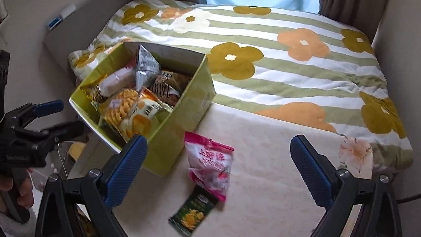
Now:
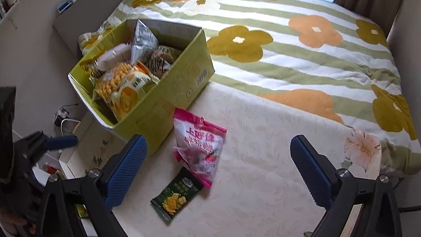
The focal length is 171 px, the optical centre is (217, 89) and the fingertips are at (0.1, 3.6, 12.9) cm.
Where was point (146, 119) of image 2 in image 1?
[162, 146]
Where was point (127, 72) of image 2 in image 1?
[135, 99]
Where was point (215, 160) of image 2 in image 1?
[226, 176]
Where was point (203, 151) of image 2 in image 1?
[216, 170]
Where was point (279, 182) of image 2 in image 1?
[286, 190]
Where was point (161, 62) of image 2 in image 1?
[166, 87]
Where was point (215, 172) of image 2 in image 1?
[228, 186]
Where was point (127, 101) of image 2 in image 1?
[140, 129]
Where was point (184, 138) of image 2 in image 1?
[198, 160]
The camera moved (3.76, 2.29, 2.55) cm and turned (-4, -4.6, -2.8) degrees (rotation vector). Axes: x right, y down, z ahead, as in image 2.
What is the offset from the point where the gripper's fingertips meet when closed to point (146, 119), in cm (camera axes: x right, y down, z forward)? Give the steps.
Match in image 1: (162, 146)
Lens distortion: small
Without the rotation = (162, 146) rotated by (4, 4.6, 2.8) degrees = (175, 130)
Disparity in x = 175 - 146 = 29 px
Pixels from centre = 175 - 217 = -42 px
Depth = (focal length × move right - pixels from centre × move ahead) / disparity = (171 × 3.76 - (-42) × 2.55) / 29 = (642.96 - (-107.1)) / 29 = 750.06 / 29 = 25.9 cm
Right of the camera ≈ -11.5 cm
Down from the camera ≈ 4.9 cm
From the fingertips = (right, down, depth) - fingertips = (-11.5, 4.9, 25.9) - (0.1, 3.6, 12.9) = (-11.6, 1.3, 13.0) cm
Between the fingers? no
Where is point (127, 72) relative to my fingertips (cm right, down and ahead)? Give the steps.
Match in image 1: (135, 99)
Lens distortion: too large to triangulate
Estimated depth ≈ 29.2 cm
Right of the camera ≈ -17.2 cm
Down from the camera ≈ -3.1 cm
From the fingertips = (right, down, depth) - fingertips = (-17.2, -3.1, 29.2) - (0.1, 3.6, 12.9) = (-17.3, -6.7, 16.3) cm
Between the fingers? no
